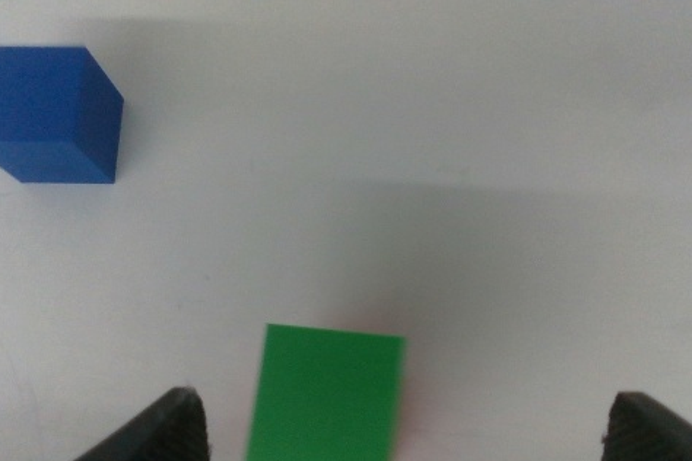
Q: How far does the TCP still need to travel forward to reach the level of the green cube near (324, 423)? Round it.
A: Something like 0.09 m.
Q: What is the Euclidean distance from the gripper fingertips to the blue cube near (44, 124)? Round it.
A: approx 0.27 m
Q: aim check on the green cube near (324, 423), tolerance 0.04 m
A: no
